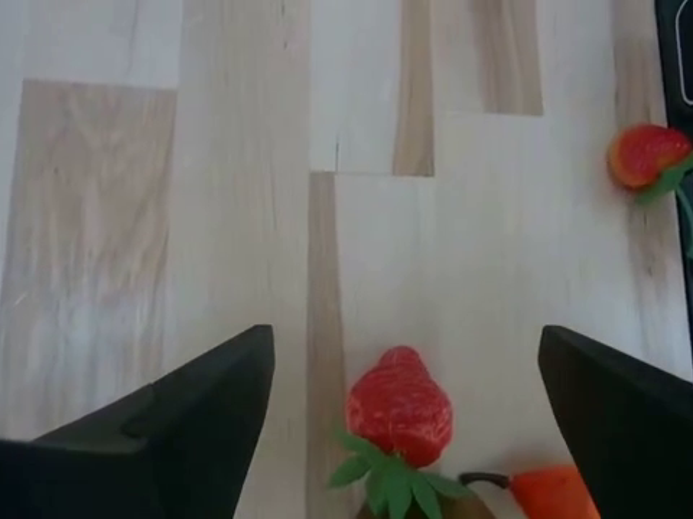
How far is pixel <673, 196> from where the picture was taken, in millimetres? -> 170
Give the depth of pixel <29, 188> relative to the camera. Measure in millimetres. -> 145
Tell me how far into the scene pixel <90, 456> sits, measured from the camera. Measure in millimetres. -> 47
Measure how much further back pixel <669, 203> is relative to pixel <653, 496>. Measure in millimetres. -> 102
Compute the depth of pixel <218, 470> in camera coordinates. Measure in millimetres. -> 76
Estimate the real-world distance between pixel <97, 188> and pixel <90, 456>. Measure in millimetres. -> 120
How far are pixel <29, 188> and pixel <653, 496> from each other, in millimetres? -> 172
